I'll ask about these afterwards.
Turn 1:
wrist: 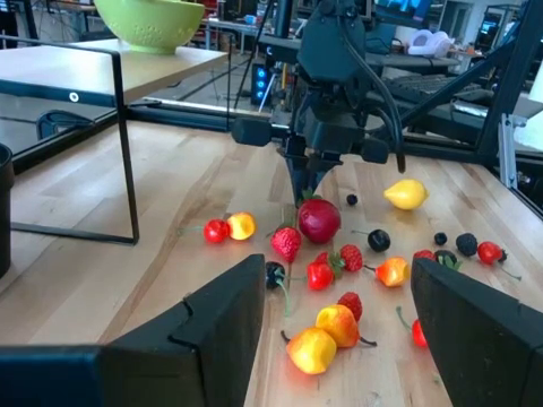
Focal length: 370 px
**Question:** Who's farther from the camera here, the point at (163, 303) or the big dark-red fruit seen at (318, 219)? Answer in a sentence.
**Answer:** Of the two, the point at (163, 303) and the big dark-red fruit seen at (318, 219), the farther is the big dark-red fruit seen at (318, 219).

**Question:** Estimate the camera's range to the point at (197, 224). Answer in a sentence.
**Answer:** Seen from the camera, the point at (197, 224) lies at a depth of 43.4 centimeters.

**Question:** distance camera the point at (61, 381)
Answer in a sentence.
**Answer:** The point at (61, 381) has a depth from the camera of 3.8 centimeters.

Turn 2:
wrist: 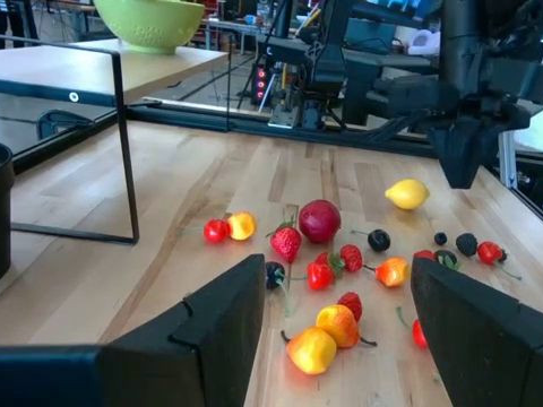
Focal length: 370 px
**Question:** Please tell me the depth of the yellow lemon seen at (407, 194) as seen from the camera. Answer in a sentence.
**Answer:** Along the camera's viewing axis, the yellow lemon seen at (407, 194) is 50.1 centimeters out.

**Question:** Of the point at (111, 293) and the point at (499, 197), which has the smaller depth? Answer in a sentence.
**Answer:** Checking the point at (111, 293) against the point at (499, 197), the one with less depth is the point at (111, 293).

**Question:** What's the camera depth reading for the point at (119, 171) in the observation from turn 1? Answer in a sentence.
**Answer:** The point at (119, 171) in the observation from turn 1 is at a depth of 53.2 centimeters.

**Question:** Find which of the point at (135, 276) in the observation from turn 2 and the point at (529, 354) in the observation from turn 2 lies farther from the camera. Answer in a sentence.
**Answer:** Looking at the point at (135, 276) in the observation from turn 2 and the point at (529, 354) in the observation from turn 2, the one further back is the point at (135, 276) in the observation from turn 2.

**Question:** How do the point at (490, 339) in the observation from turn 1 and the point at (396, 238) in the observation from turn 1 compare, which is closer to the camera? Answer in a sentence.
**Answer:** The point at (490, 339) in the observation from turn 1 and the point at (396, 238) in the observation from turn 1 differ in depth, and the closer of them is the point at (490, 339) in the observation from turn 1.

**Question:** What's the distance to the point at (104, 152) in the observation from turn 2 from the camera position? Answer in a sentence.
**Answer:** Measured from the camera, the point at (104, 152) in the observation from turn 2 is 58.2 centimeters away.

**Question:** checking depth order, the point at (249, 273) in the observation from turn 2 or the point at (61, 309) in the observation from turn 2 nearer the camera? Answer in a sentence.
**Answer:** From the camera's viewpoint, the closer of the point at (249, 273) in the observation from turn 2 and the point at (61, 309) in the observation from turn 2 is the point at (249, 273) in the observation from turn 2.

